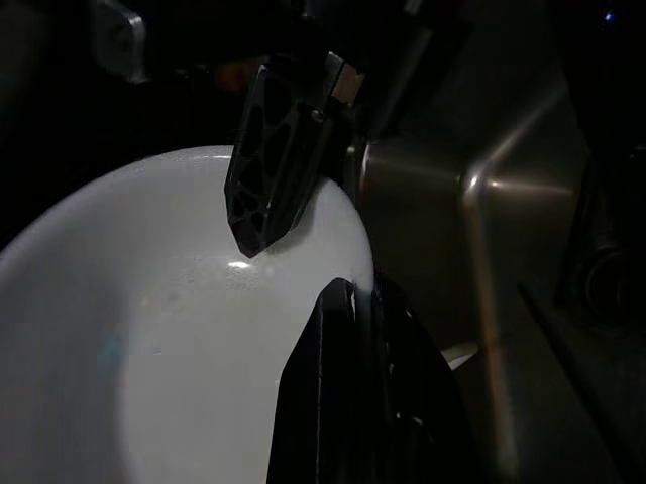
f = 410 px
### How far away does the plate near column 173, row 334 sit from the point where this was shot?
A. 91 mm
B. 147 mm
B

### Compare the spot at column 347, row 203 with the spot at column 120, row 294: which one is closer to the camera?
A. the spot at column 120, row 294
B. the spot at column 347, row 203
B

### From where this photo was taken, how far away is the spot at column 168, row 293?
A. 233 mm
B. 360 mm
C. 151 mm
C

